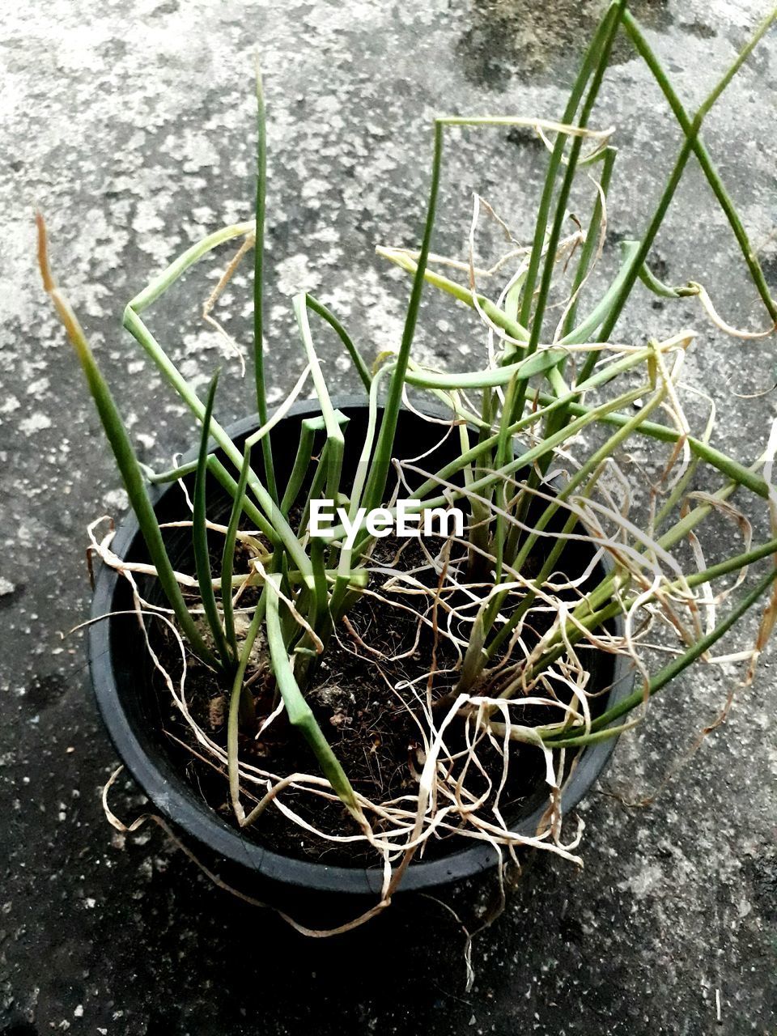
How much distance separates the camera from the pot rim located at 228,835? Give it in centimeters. ~52.5 centimeters
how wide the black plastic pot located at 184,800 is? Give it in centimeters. ~19.1 centimeters
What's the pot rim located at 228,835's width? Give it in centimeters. ~19.1 centimeters
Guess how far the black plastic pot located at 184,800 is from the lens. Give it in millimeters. ~527 millimeters
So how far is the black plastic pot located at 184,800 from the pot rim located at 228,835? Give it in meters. ~0.022 meters
